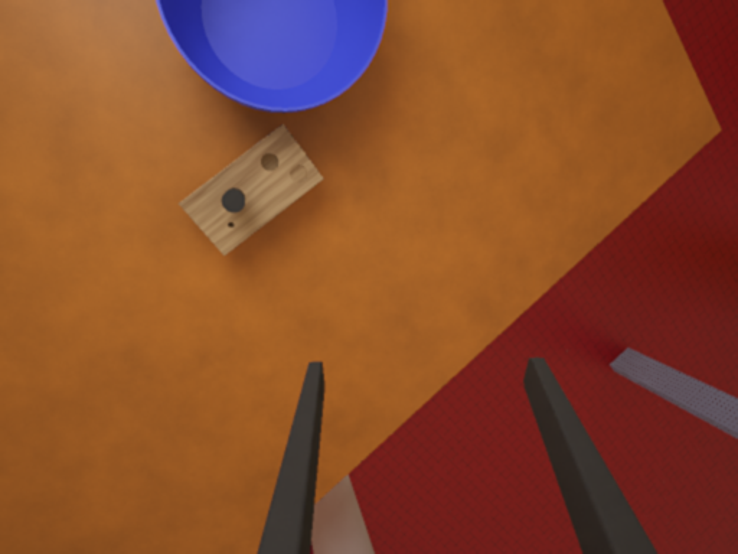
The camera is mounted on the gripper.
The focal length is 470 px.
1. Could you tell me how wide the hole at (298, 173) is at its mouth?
approx. 14 millimetres
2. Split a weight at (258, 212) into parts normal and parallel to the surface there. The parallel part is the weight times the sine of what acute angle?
approx. 0°
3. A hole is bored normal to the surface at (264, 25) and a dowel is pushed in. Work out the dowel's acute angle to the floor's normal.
approx. 0°
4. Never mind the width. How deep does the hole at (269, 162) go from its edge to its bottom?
approx. 11 millimetres
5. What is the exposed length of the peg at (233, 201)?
approx. 38 millimetres
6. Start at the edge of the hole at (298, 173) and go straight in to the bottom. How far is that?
approx. 4 millimetres
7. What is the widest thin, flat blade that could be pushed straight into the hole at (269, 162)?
approx. 14 millimetres
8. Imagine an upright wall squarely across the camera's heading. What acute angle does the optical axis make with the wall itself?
approx. 19°
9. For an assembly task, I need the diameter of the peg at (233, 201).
approx. 17 millimetres
